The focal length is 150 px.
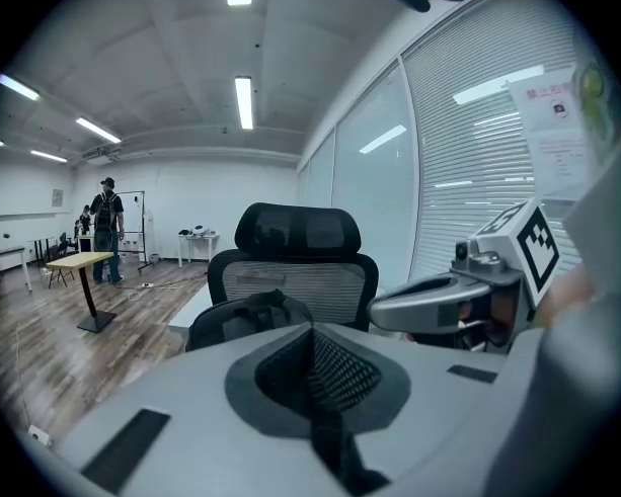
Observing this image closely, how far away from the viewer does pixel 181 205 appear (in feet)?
9.57

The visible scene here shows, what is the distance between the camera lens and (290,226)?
0.46m

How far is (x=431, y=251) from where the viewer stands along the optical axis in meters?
0.60

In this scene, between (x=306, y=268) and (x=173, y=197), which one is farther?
(x=173, y=197)

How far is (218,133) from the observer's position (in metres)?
2.50

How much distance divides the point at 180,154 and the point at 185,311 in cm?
422.7

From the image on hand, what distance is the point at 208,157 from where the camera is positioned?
2.93m

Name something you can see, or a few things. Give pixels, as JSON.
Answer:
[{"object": "bag", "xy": [248, 314]}, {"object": "table", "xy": [80, 261]}, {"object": "distant person", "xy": [107, 227]}]

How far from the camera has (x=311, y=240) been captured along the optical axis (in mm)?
460

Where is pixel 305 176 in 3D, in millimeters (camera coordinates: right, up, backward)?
(-95, 1384, -2770)

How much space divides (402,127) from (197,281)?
10.704ft

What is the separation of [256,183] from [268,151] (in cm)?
79.6

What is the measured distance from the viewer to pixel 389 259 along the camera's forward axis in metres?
0.87

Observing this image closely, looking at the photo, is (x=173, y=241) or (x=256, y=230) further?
(x=173, y=241)

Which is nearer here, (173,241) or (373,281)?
(373,281)

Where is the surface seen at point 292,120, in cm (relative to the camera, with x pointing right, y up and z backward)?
(-37.7, 271.1, -266.7)

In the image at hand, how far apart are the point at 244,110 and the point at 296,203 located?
6.908ft

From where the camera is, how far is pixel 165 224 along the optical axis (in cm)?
284.8
